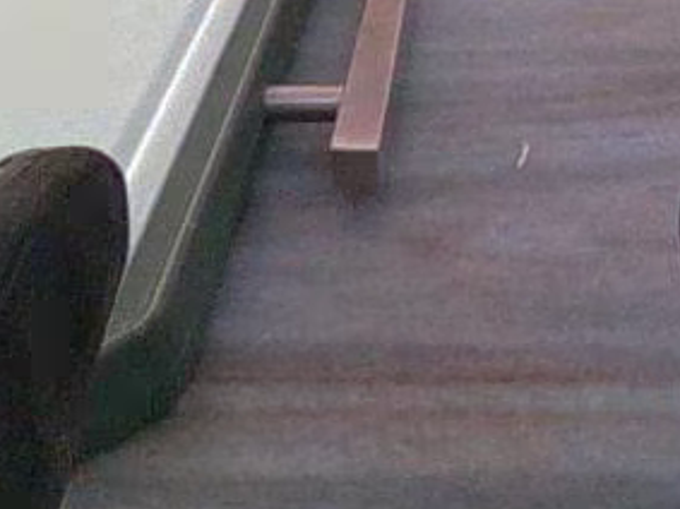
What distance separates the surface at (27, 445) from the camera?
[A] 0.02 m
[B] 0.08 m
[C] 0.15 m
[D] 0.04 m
[B] 0.08 m
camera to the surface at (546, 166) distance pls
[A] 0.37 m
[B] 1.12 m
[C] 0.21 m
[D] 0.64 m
[C] 0.21 m
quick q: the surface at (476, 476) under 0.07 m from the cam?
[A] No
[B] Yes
[A] No
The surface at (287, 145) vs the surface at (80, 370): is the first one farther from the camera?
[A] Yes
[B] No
[A] Yes
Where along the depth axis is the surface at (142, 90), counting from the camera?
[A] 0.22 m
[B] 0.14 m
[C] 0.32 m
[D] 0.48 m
[A] 0.22 m
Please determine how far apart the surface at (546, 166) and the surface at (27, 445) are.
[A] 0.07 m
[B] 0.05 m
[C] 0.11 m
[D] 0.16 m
[D] 0.16 m
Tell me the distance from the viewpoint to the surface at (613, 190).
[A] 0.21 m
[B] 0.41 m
[A] 0.21 m
